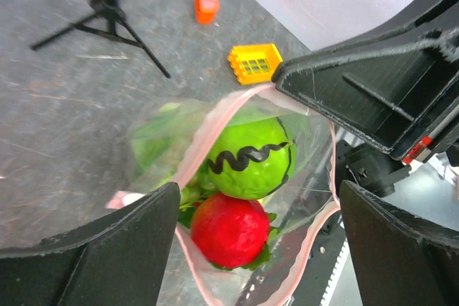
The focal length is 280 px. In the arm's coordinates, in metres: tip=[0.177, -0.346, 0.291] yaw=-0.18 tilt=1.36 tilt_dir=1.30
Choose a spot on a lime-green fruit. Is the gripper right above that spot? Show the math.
Lime-green fruit: pixel (251, 156)
Going straight down, the gripper lands at: (206, 228)
Error right in the picture: about 0.012 m
Error up in the picture: about 0.041 m
Picture right, in the arm's axes = (cos(yaw), sin(yaw)) = (cos(-0.18), sin(-0.18)) = (0.984, -0.179)
Picture up, in the arm's axes = (-sin(yaw), cos(yaw)) = (0.179, 0.984)
Move = error right * picture right + error up * picture up = 0.012 * (0.984, -0.179) + 0.041 * (0.179, 0.984) = (0.019, 0.038) m
Target = tip + move = (0.177, -0.346) + (0.019, 0.038) = (0.196, -0.308) m
Distance to move = sqrt(0.019^2 + 0.038^2) = 0.042 m
Lined up (within 0.02 m)? 0.042 >= 0.02, so no
